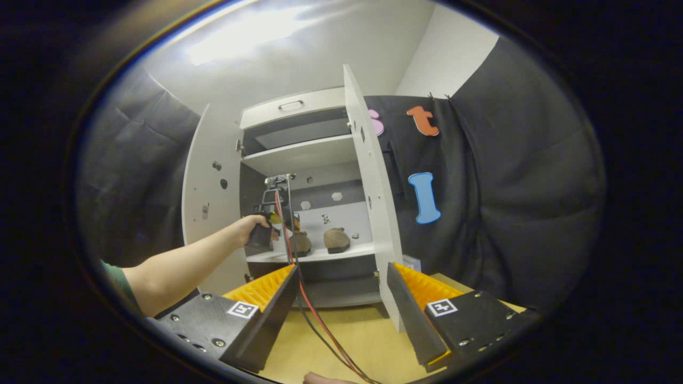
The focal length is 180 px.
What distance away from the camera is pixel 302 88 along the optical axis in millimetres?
1720

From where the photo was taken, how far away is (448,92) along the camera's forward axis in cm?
101.3

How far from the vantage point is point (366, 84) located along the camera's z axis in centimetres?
182.0

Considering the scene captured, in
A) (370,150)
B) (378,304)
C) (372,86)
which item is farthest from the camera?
(372,86)

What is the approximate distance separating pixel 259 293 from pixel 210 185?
493 millimetres

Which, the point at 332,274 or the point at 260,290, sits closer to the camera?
the point at 260,290

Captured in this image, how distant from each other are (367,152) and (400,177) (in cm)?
60.0

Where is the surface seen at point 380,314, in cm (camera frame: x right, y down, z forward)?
(14.3, 50.7, 48.6)

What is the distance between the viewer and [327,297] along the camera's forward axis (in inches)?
20.34

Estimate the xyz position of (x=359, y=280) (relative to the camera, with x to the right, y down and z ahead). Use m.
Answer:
(0.074, 0.413, 0.651)

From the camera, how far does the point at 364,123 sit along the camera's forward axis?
31.9 centimetres

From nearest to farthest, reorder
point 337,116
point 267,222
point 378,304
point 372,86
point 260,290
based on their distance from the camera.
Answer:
point 260,290
point 267,222
point 378,304
point 337,116
point 372,86

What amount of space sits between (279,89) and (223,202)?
199.3 cm

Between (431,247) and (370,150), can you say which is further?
(431,247)

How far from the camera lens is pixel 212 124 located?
1.348ft

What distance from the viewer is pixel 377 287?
0.54 m

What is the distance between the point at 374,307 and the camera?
551 millimetres

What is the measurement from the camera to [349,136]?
620mm

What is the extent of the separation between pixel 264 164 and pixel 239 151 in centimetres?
14.9

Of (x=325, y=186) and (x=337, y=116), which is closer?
(x=337, y=116)

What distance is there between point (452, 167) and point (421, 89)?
4.145ft

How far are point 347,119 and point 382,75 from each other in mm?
1766

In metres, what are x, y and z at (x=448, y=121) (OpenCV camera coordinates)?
(0.745, -0.596, 0.922)
